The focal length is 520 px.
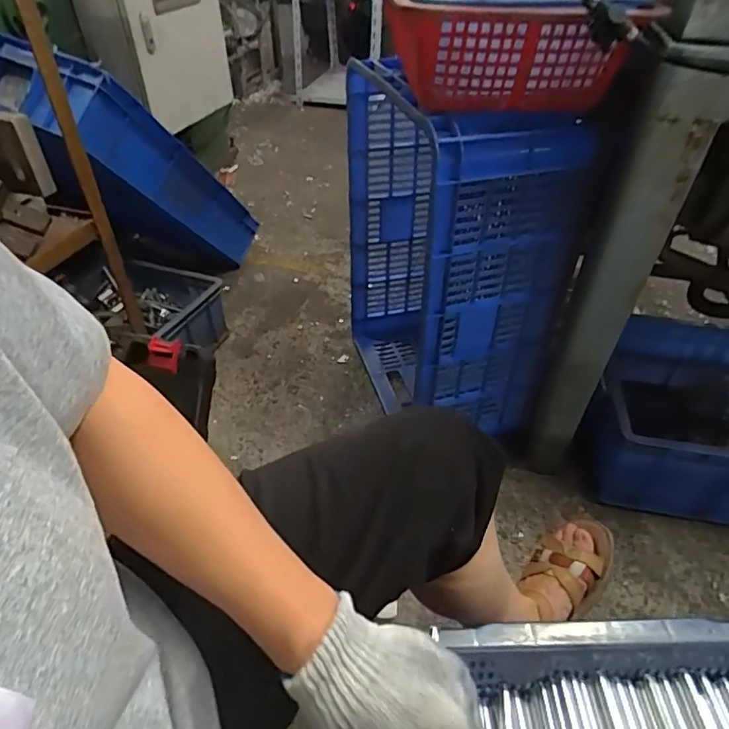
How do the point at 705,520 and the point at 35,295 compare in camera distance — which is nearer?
the point at 35,295

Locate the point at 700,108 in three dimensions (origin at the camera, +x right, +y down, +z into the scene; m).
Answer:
(0.343, -0.261, 0.535)

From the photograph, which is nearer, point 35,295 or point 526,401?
point 35,295

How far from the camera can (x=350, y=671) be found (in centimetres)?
27.9

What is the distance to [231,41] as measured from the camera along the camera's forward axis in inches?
71.19

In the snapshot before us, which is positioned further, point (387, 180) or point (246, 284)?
point (246, 284)

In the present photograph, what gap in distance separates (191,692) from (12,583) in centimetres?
18.0

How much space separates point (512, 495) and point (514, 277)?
41.5 cm

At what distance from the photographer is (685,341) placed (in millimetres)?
1083

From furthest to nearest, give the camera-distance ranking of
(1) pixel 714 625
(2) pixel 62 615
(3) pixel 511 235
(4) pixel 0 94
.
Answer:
1. (4) pixel 0 94
2. (3) pixel 511 235
3. (1) pixel 714 625
4. (2) pixel 62 615

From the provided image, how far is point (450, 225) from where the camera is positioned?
67.3cm

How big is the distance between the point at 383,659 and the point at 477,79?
1.914ft

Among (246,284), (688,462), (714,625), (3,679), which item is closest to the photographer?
(3,679)

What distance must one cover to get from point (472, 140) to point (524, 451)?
58.7 cm

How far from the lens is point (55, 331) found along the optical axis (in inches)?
10.28

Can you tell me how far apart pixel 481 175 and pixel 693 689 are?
54.7cm

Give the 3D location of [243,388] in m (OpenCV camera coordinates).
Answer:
(-0.270, 0.054, 1.174)

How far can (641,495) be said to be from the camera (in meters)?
0.902

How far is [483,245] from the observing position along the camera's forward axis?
0.709m

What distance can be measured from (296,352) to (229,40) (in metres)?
1.255

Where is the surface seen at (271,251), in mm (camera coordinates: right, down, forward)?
(-293, -358, 1656)

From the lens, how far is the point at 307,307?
4.638 feet

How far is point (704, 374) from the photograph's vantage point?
109.3cm
